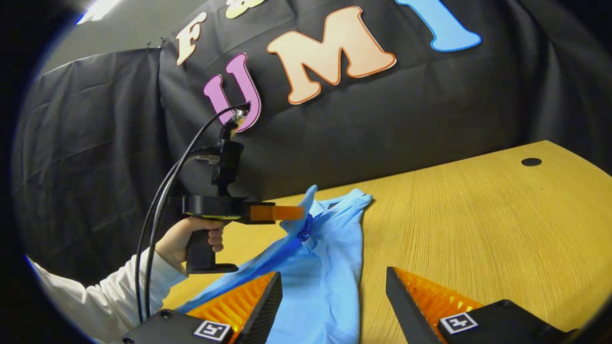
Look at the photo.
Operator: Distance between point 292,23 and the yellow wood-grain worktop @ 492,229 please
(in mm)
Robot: around 835 mm
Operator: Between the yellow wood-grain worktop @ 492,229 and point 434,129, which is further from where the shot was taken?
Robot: point 434,129
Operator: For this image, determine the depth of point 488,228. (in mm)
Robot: around 211 mm
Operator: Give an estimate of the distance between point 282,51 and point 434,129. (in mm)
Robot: around 564 mm
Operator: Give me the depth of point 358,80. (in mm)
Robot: around 553 mm
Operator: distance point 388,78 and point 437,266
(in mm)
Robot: around 539 mm
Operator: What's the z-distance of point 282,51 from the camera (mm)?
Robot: around 617 mm
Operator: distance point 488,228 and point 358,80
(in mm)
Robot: around 532 mm
